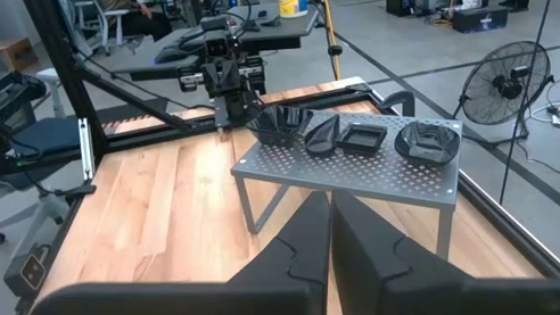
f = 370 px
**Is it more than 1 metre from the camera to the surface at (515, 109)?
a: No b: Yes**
b

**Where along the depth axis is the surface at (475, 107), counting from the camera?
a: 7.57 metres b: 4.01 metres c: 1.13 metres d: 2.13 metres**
d

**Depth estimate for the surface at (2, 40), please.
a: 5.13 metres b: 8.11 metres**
a

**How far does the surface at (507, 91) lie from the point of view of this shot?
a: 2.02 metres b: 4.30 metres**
a

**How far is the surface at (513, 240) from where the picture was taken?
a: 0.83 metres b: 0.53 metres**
b

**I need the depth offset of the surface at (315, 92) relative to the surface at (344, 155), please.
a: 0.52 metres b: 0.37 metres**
a

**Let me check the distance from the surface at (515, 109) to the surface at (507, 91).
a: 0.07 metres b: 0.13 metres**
b

